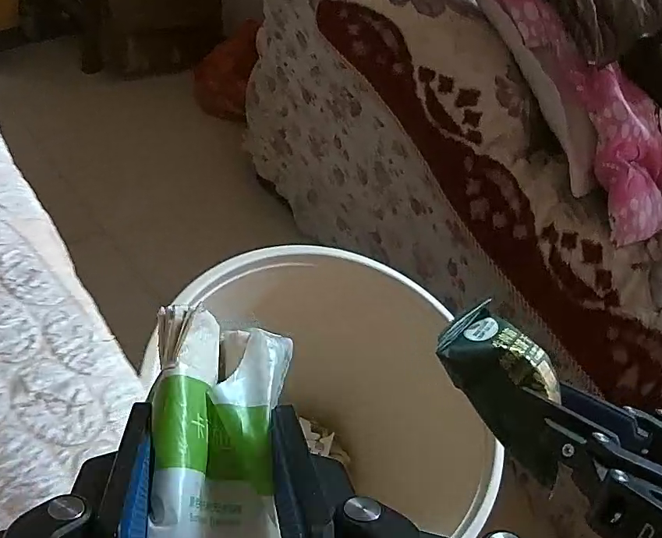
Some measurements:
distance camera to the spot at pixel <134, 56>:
114.9 cm
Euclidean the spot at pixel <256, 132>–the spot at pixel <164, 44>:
54.0 cm
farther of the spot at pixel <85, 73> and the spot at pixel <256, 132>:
the spot at pixel <85, 73>
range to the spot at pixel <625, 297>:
47.6 cm
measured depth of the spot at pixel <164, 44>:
118.7 cm
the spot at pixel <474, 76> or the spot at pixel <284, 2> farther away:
the spot at pixel <284, 2>
